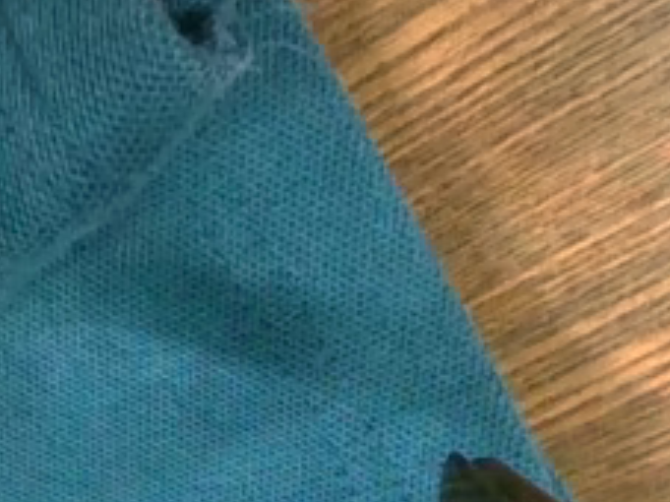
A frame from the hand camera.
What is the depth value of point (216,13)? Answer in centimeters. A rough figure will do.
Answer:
10 centimeters
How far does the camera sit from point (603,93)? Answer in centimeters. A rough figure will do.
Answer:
12 centimeters
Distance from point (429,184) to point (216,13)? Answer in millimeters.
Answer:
35 millimeters
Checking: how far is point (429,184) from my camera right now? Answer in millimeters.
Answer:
123 millimeters
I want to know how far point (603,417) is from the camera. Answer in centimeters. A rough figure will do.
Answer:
14 centimeters
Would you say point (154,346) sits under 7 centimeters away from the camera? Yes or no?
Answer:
no
